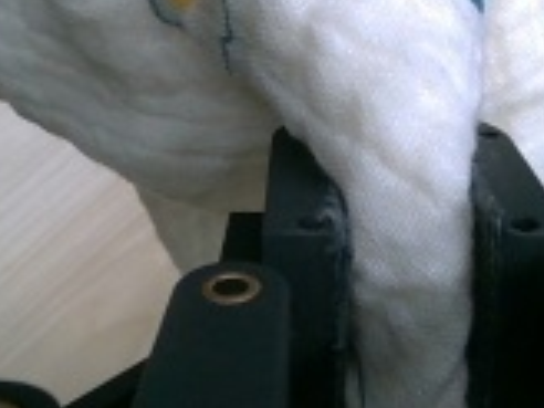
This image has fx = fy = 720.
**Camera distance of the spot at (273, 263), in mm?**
roughly 79 millimeters

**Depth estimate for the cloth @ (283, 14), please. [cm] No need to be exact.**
roughly 8 centimeters

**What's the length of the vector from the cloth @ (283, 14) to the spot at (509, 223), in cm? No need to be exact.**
roughly 3 centimeters

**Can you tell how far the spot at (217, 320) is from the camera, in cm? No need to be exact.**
roughly 7 centimeters

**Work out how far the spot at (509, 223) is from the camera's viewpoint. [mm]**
roughly 77 millimeters

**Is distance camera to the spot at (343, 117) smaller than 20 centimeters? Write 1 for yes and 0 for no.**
1

